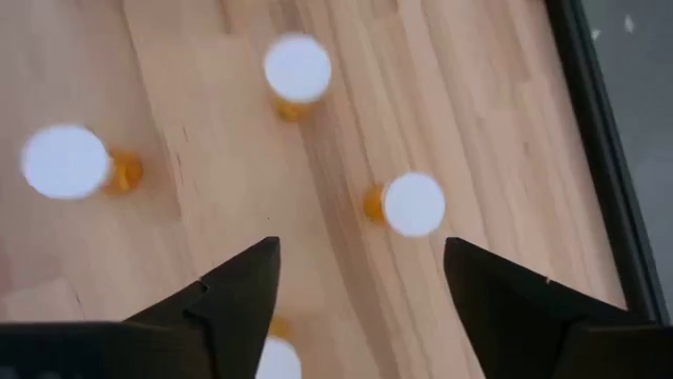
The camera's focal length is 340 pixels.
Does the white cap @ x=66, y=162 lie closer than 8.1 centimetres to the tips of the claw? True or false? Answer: false
